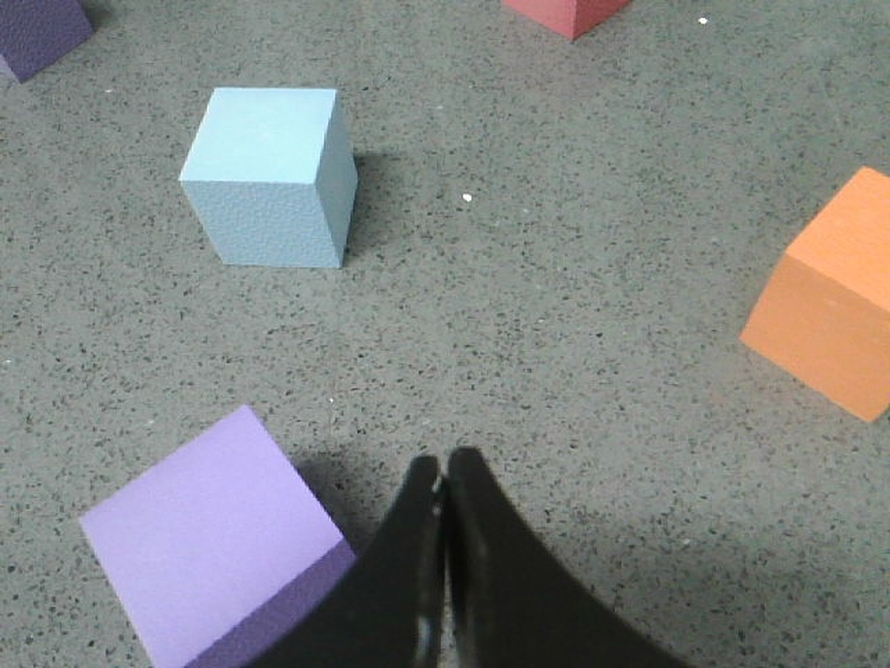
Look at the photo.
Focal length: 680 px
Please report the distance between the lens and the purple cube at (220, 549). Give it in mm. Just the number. 206
